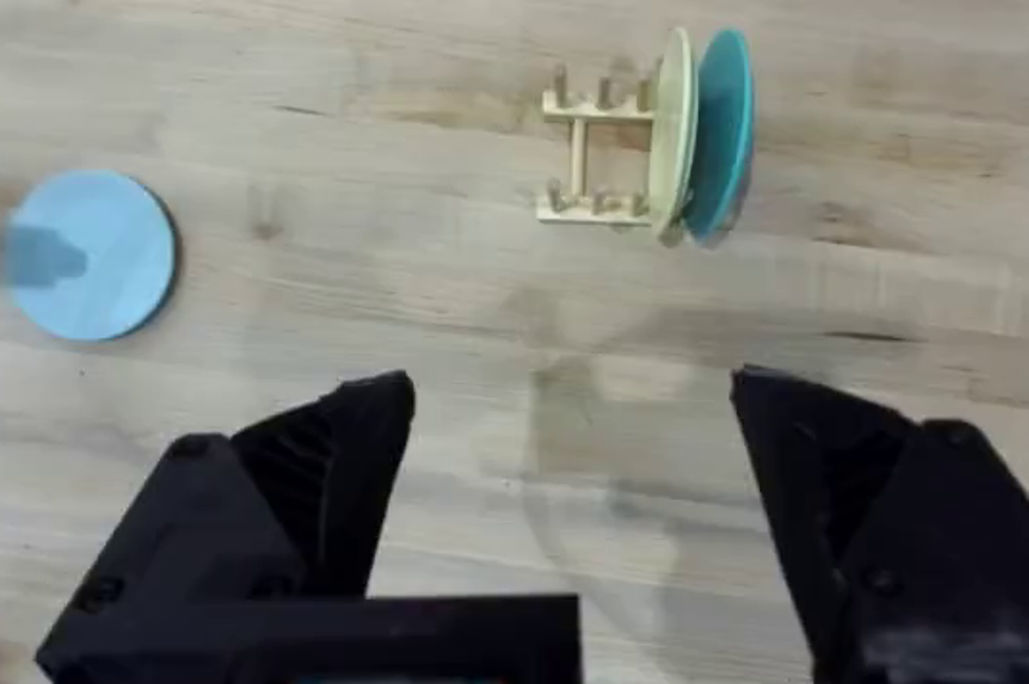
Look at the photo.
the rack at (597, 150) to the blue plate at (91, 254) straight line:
34.6 cm
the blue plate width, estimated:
11.9 cm
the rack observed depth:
46.5 cm
